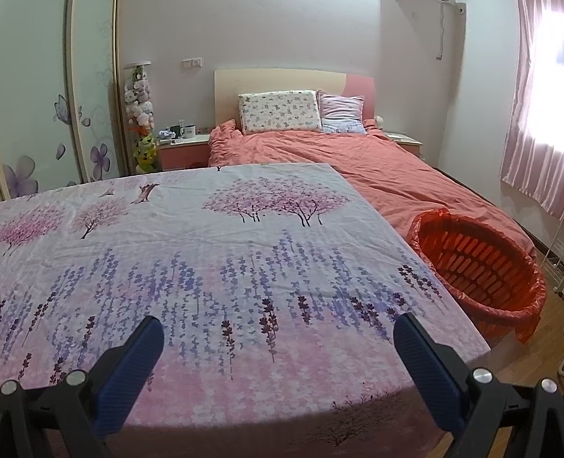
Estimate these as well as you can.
Let me know the depth of point x=128, y=400.
approximately 6.8 cm

In terms of distance from the camera, does point x=304, y=133 exceed point x=518, y=266? Return a boolean.
true

how far between point x=449, y=101 and point x=479, y=349
approximately 342.7 cm

Which one is closer up, point x=248, y=89 or point x=209, y=314?
point x=209, y=314

How far apart, point to point, are point x=128, y=400 and point x=209, y=314?
approximately 20.3 cm

Q: distance between point x=304, y=133 and point x=248, y=89?
approximately 63.6 cm

Which is nearer to us in this shot, point x=479, y=349 or point x=449, y=101?
point x=479, y=349

